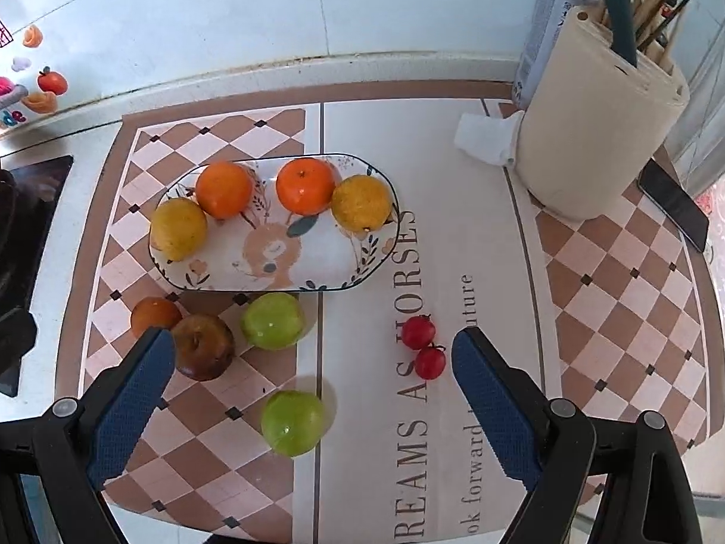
> To pick up the green apple near (273,322), how wide is it across in cm? Return JSON.
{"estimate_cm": 5.6}
> Which is nearer to us in this shot, the green apple near (273,322) or the patterned plate near (266,249)? Return JSON.
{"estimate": "green apple"}
> How far does the white tissue near (488,139) lie from the point of view of this shot in cm? Return JSON.
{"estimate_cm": 40.8}
> Estimate how far the green apple near (273,322) lies from the white tissue near (488,139) in the physical scene. (Unit: cm) Return JSON.
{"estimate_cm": 33.0}
